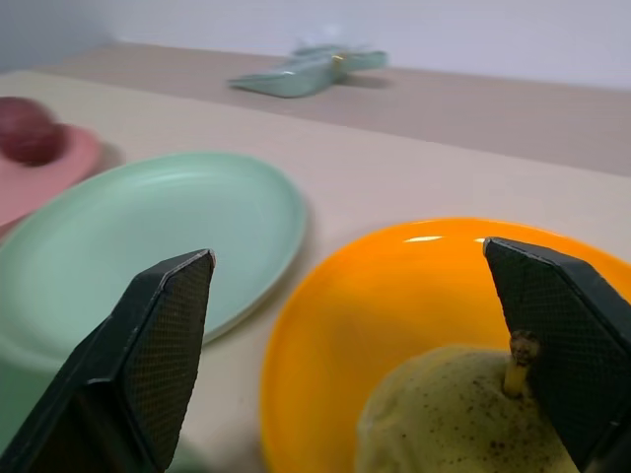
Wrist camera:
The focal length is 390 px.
Need depth of pixel (271,86) from the camera. Reply in plain English. Pixel (271,86) sits about 0.477 meters away.
Tell me the distance from the viewpoint to pixel (426,269). Reply in plain English. It's about 0.217 meters away.
Where in the image can you see the pale yellow ball? (457,420)
